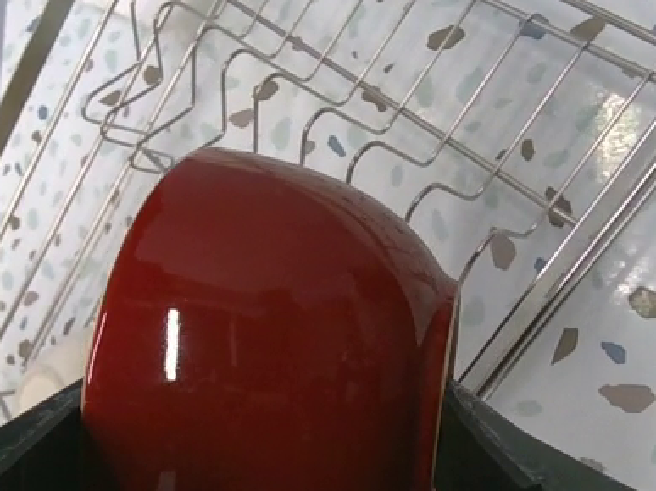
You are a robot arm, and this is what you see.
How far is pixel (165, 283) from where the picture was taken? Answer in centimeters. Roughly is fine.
Depth: 12 cm.
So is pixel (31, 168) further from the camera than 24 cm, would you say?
yes
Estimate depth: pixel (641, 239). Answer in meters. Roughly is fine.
Maybe 0.28 m.
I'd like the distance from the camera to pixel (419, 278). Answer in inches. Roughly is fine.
Estimated at 6 in.
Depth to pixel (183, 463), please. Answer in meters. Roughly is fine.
About 0.11 m.
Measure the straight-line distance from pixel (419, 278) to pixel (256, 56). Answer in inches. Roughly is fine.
Around 12 in, point to point.
